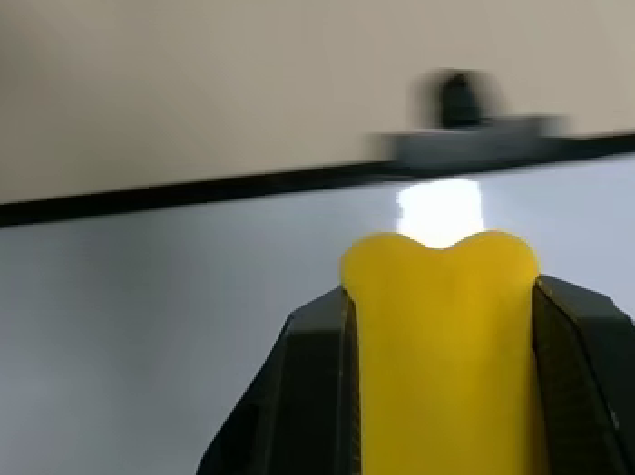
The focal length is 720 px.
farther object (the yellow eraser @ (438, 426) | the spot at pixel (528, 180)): the spot at pixel (528, 180)
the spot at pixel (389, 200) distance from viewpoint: 128 millimeters
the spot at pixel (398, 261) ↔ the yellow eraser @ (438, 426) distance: 25 millimeters
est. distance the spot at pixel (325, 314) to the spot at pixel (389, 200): 42 millimeters
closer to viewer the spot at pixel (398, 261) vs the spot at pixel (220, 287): the spot at pixel (398, 261)
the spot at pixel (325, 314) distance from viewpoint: 91 millimeters
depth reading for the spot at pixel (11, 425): 114 millimeters
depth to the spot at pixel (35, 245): 127 millimeters
